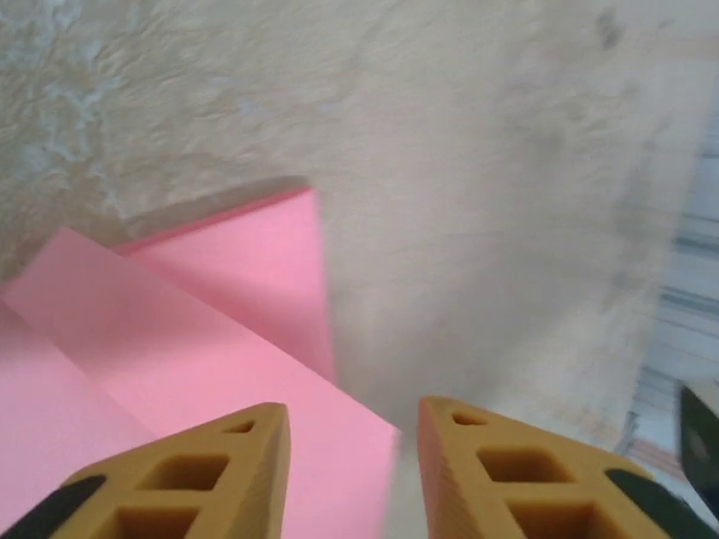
Left or right: which way must the jaws travel to line up with the paper at (180, 348)? Tell me briefly. -> Left, as far as I can tell.
Forward gap along the gripper's axis between gripper tips and the paper at (180, 348)? Tell me briefly. -> Roughly 2.0 centimetres.
